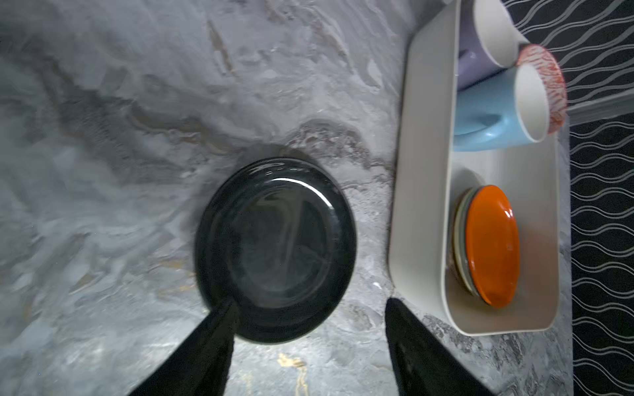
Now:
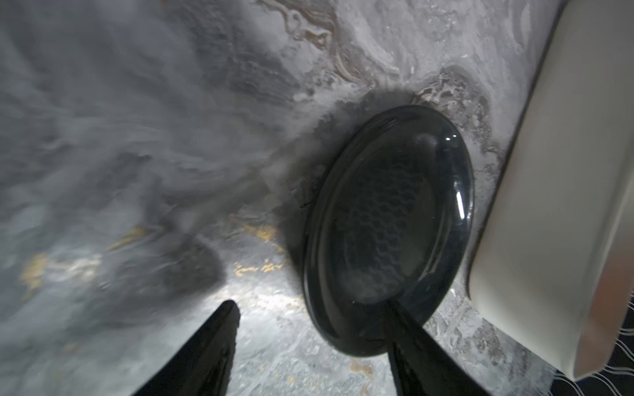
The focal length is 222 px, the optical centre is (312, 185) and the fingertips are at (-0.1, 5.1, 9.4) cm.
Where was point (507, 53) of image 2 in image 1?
[364, 96]
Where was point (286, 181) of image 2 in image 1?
[186, 228]
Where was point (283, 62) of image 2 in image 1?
[169, 158]
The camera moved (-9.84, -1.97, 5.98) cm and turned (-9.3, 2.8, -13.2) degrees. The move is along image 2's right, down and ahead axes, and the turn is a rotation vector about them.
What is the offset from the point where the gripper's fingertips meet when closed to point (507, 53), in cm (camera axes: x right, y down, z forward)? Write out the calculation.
In image 1: (364, 96)
Lens distortion: small
With the camera's turn undone = (364, 96) rotated by (9.3, -2.8, 13.2) degrees = (381, 67)
Parallax in x = 381 − 507 = -126 px
Pixels from centre = 381 − 312 = 69 px
Depth = (focal length × move right − pixels from centre × move ahead) / parallax = (222 × (-9.84) − 69 × 5.98) / (-126) = (-2184.48 − 412.62) / (-126) = -2597.1 / (-126) = 20.6 cm
Right of the camera ≈ 18.2 cm
Down from the camera ≈ -11.4 cm
From the fingertips = (right, down, depth) − fingertips = (18.2, -11.4, 20.6) − (-0.1, 5.1, 9.4) = (18.3, -16.5, 11.2) cm
Would closing now pinch that exact spot? no
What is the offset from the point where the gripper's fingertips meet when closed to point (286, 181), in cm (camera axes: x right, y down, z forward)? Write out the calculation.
In image 1: (186, 228)
Lens distortion: small
With the camera's turn undone = (186, 228) rotated by (9.3, -2.8, 13.2) degrees = (170, 161)
Parallax in x = 170 − 286 = -116 px
Pixels from centre = 170 − 312 = -142 px
Depth = (focal length × move right − pixels from centre × move ahead) / parallax = (222 × (-9.84) − (-142) × 5.98) / (-116) = (-2184.48 − (-849.16)) / (-116) = -1335.32 / (-116) = 11.5 cm
Right of the camera = (x − centre x) × depth / focal length = (286 − 312) × 11.5 / 222 = -1.3 cm
Down from the camera = (y − centre y) × depth / focal length = (181 − 185) × 11.5 / 222 = -0.2 cm
From the fingertips = (right, down, depth) − fingertips = (-1.3, -0.2, 11.5) − (-0.1, 5.1, 9.4) = (-1.2, -5.3, 2.1) cm
Would closing now pinch that exact spot? no
